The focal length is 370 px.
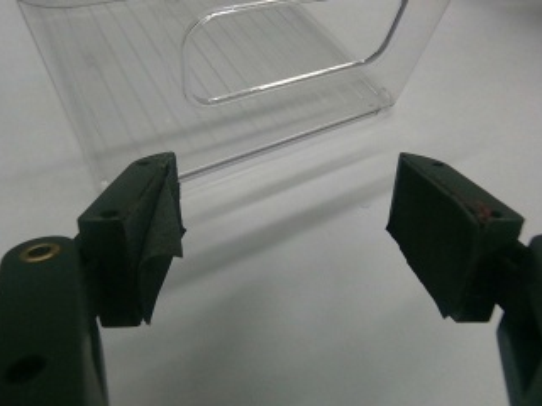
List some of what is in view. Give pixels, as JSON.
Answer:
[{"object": "clear plastic tray", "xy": [121, 80]}]

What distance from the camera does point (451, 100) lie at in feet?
0.698

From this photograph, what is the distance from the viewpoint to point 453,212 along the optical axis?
0.267ft

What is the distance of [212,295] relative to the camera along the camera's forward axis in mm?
129

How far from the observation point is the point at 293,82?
7.80 inches

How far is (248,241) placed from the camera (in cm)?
14.3

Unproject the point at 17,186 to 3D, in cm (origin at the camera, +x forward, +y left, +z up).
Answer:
(14.1, 9.8, 0.6)

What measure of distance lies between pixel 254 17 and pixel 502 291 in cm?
21.1

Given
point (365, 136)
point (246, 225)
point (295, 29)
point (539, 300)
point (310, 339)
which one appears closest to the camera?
point (539, 300)

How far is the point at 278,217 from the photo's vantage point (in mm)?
152

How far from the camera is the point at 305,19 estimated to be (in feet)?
0.779

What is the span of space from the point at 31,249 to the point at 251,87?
0.144m

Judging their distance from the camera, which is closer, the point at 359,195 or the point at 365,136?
the point at 359,195

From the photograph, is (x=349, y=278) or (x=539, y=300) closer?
(x=539, y=300)

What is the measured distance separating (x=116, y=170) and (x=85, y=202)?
0.018 meters

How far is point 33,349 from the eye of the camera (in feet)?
0.167

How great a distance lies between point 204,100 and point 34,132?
0.075 metres

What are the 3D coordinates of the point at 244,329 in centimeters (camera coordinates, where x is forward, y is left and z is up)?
(12.5, 0.9, -4.3)
